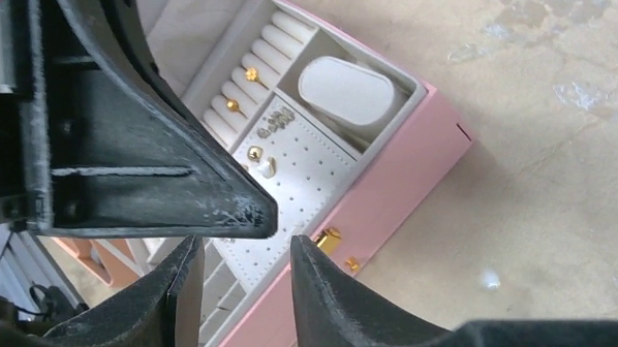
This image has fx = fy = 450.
> sideways move needed to align with the gold latch at column 329, row 237? [cm] Answer in JSON. Count right as positive.
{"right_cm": 4.7}
> What's the along-axis gap between the gripper tips and the gold latch at column 329, row 237? [cm] Answer in JSON.
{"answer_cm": 6.3}
